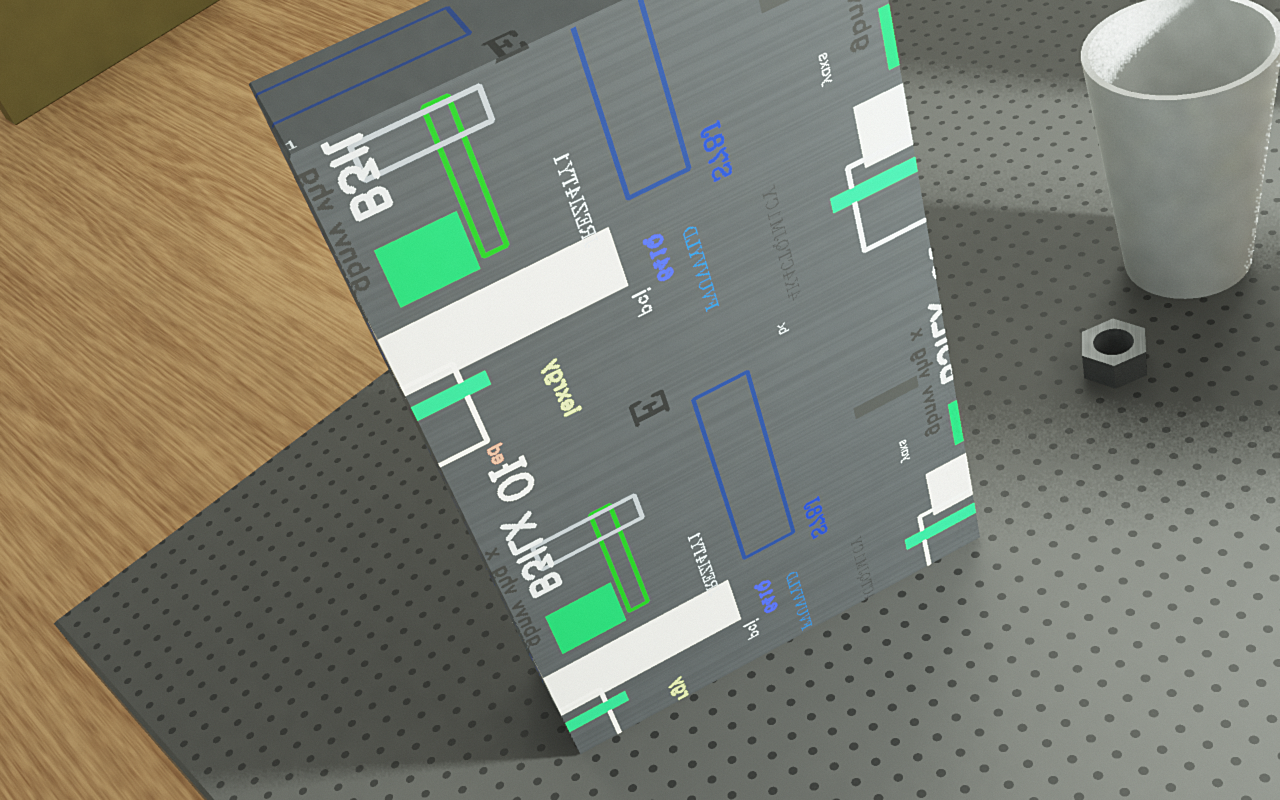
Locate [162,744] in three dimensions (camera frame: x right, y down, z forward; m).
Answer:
(-0.199, 0.144, 0.661)

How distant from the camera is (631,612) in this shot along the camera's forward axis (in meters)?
0.568

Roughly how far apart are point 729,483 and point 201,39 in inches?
112.37

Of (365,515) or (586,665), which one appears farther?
(365,515)

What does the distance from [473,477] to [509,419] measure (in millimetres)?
23

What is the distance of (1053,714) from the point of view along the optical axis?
561 millimetres

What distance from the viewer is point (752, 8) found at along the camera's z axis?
17.76 inches

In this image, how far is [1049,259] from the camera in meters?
0.737

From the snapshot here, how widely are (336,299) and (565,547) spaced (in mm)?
1896

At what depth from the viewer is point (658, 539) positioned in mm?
554

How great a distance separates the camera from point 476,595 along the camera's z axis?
2.215ft

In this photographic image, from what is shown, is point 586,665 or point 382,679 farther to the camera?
point 382,679

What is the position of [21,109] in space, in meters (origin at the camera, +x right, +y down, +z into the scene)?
(-1.202, -0.565, 3.078)

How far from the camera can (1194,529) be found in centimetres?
60.4

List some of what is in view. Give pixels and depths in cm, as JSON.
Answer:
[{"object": "nut", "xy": [1111, 342], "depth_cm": 67.9}]

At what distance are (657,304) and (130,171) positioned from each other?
2.537m

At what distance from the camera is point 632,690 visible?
592 millimetres

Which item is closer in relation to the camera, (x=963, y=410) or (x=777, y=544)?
(x=777, y=544)
